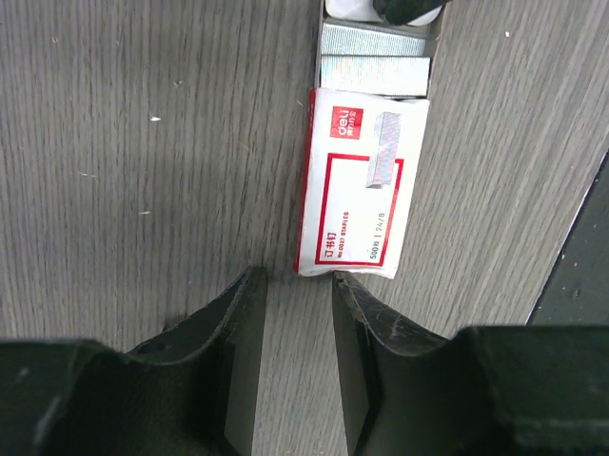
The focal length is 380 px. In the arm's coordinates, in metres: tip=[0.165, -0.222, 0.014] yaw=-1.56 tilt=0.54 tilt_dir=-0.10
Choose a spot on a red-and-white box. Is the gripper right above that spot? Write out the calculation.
Red-and-white box: pixel (354, 220)
Where the gripper would land: (296, 271)
Error right in the picture ≈ 0.020 m
Error up in the picture ≈ 0.026 m
Picture right, in the arm's axes = (cos(yaw), sin(yaw)) = (cos(-1.56), sin(-1.56)) = (0.011, -1.000)
Picture up, in the arm's axes = (-sin(yaw), cos(yaw)) = (1.000, 0.011)
Move = error right · picture right + error up · picture up = 0.020 · (0.011, -1.000) + 0.026 · (1.000, 0.011) = (0.026, -0.020) m
New position = tip + move = (0.165, -0.222) + (0.026, -0.020) = (0.191, -0.242) m
Distance to move = √(0.026² + (-0.020)²) = 0.033 m
Lined up (within 0.02 m)? 0.033 ≥ 0.02, so no
